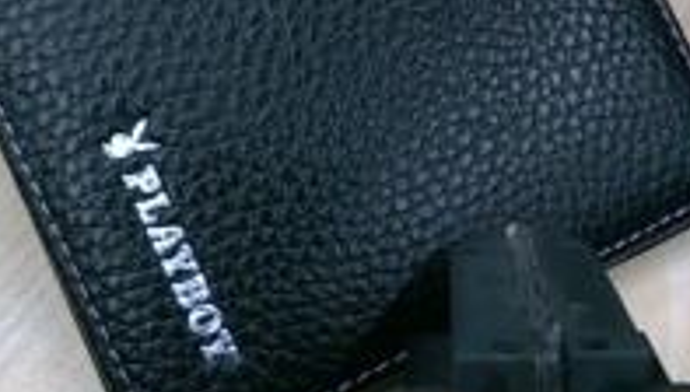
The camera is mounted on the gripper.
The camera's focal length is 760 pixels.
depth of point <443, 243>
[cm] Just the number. 10.1
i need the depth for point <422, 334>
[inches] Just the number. 3.7
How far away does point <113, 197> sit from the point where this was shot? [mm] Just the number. 108
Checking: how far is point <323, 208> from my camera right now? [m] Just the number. 0.110
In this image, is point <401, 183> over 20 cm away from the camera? No.
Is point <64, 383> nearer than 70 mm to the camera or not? No.
